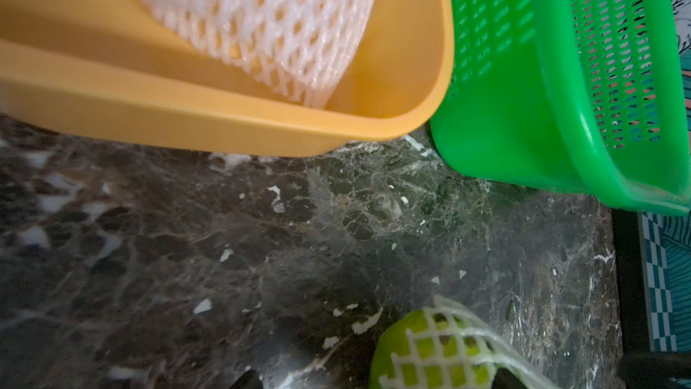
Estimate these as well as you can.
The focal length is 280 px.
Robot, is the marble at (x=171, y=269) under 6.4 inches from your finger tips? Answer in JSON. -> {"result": true}
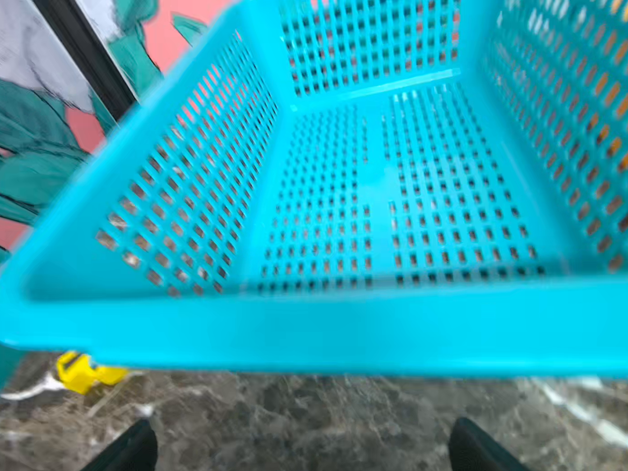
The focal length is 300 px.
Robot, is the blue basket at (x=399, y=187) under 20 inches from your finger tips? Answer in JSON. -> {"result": true}
